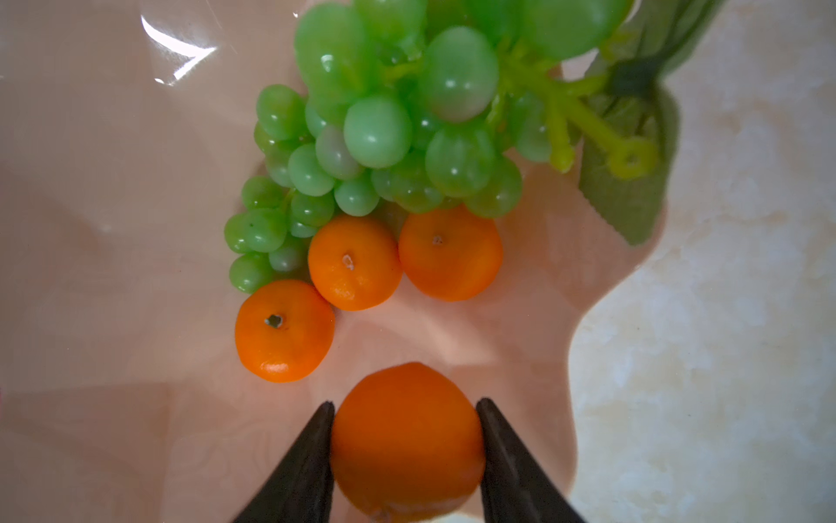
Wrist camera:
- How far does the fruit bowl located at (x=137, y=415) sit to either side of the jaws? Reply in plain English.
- 11.2 cm left, roughly.
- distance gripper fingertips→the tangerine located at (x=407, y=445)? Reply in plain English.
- It's 2.4 cm.
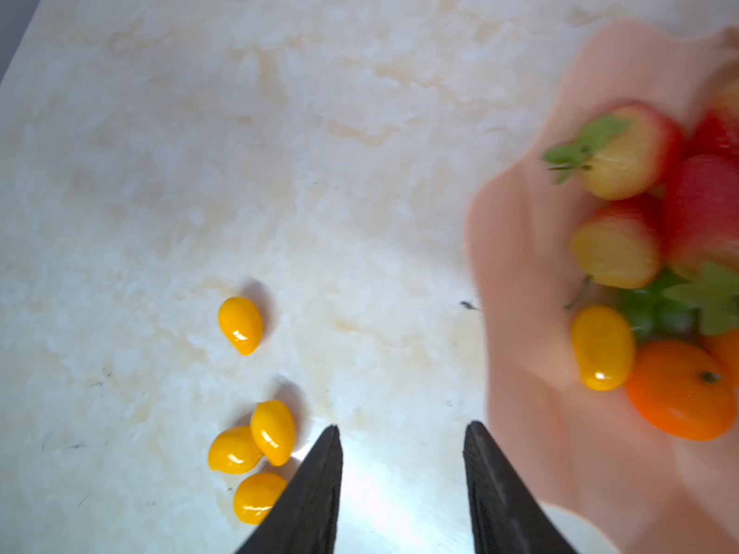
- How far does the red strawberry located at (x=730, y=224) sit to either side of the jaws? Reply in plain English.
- 12.9 cm right, roughly.
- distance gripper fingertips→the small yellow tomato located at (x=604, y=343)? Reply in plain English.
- It's 11.5 cm.
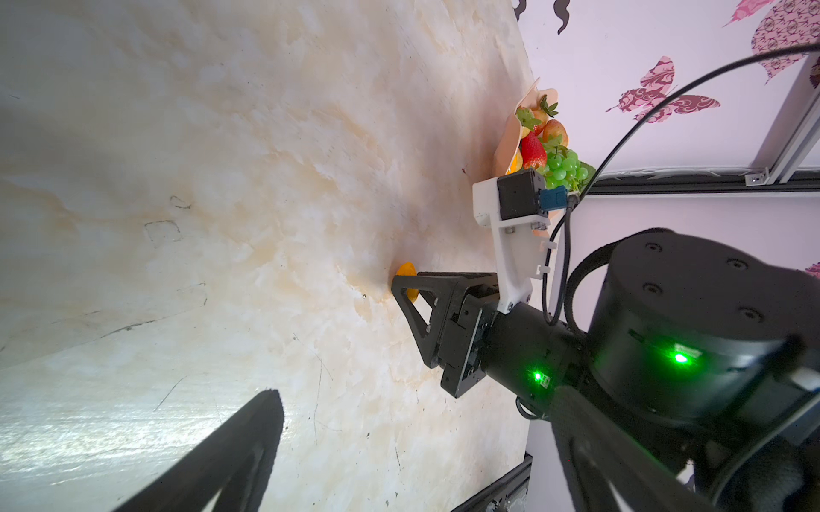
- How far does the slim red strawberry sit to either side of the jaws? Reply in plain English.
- 16.9 cm right, roughly.
